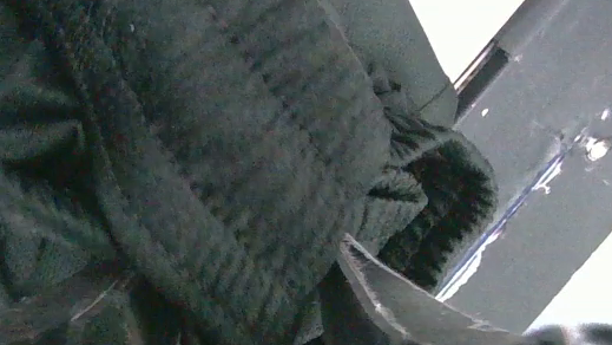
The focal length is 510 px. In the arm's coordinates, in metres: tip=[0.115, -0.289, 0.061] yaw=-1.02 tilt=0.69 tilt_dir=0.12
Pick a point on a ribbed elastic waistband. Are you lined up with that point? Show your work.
Ribbed elastic waistband: pixel (231, 178)
Going straight down, the gripper lands at: (250, 229)
Gap right in the picture ≈ -0.011 m
Gap up in the picture ≈ 0.023 m
Picture right, in the arm's axes = (cos(yaw), sin(yaw)) = (cos(-1.02), sin(-1.02)) = (0.523, -0.852)
Picture up, in the arm's axes = (-sin(yaw), cos(yaw)) = (0.852, 0.523)
Move = gap right · picture right + gap up · picture up = -0.011 · (0.523, -0.852) + 0.023 · (0.852, 0.523) = (0.014, 0.021) m
Target = tip + move = (0.115, -0.289) + (0.014, 0.021) = (0.129, -0.268) m
Length of the move = √(0.014² + 0.021²) = 0.025 m
Lined up (within 0.02 m)? 0.025 ≥ 0.02, so no
